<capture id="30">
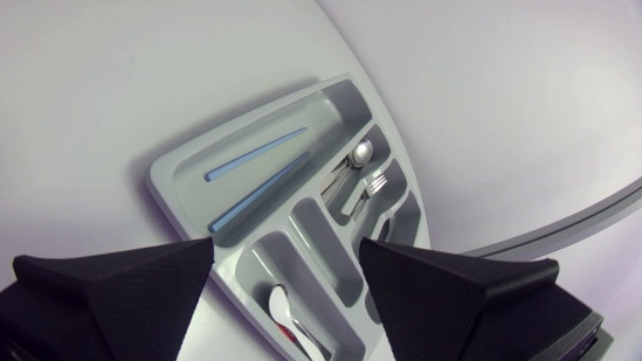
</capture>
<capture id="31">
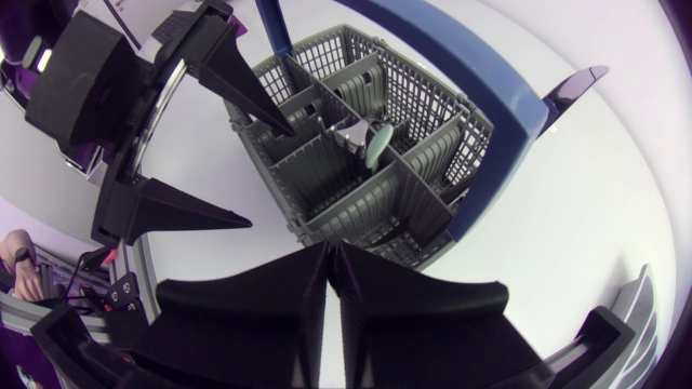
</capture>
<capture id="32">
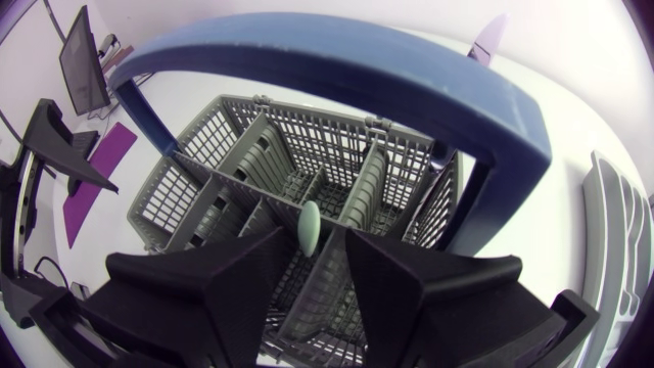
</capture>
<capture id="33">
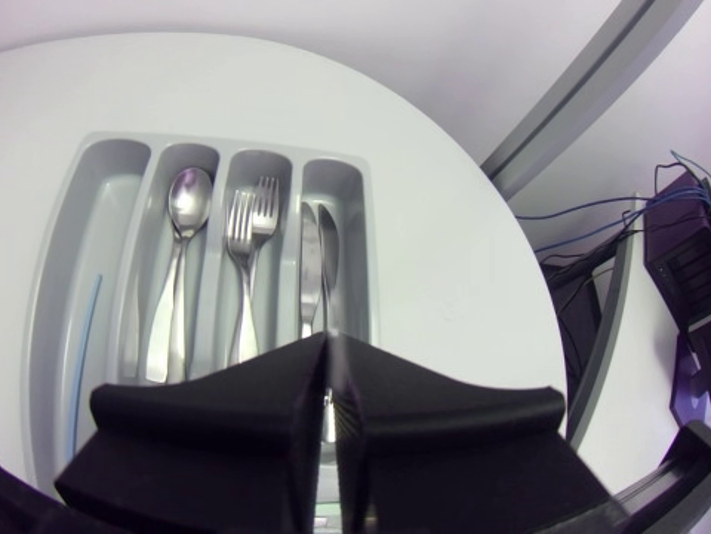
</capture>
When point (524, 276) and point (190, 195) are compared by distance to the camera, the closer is point (190, 195).
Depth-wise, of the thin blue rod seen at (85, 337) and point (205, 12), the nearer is the thin blue rod seen at (85, 337).
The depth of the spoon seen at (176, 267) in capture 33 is eleven inches.
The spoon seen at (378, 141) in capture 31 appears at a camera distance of five inches.
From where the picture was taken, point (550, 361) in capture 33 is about fourteen inches away.
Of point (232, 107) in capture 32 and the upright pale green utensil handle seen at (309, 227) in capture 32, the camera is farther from point (232, 107) in capture 32.
